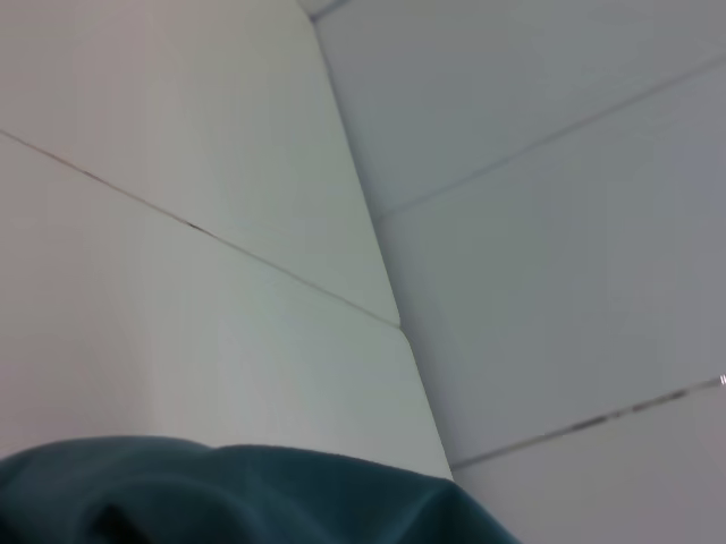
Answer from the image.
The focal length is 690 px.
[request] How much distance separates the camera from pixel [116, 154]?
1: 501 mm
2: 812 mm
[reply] 1
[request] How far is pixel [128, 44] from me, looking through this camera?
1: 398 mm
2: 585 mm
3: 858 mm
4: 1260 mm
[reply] 2
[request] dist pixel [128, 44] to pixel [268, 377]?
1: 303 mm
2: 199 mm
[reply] 1
